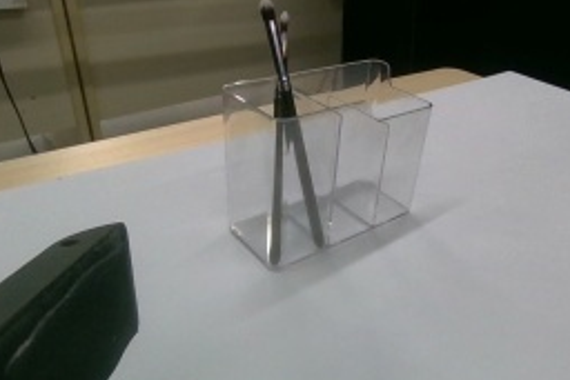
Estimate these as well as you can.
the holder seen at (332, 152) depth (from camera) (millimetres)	276
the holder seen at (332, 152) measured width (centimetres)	13.1
